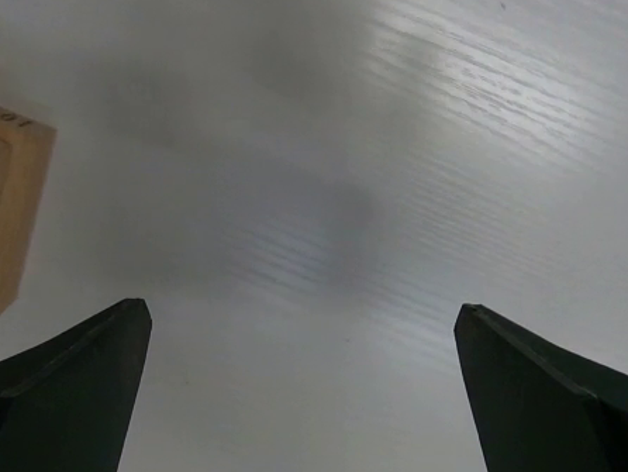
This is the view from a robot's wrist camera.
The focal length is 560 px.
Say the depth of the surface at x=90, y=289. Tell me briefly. 21.7 centimeters or so.
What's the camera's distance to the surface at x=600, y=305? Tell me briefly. Approximately 21.4 centimeters.
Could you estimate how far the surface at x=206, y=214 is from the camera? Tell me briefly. Maybe 20.3 centimeters.
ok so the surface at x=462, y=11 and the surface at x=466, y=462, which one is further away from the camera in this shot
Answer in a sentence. The surface at x=466, y=462 is deeper.
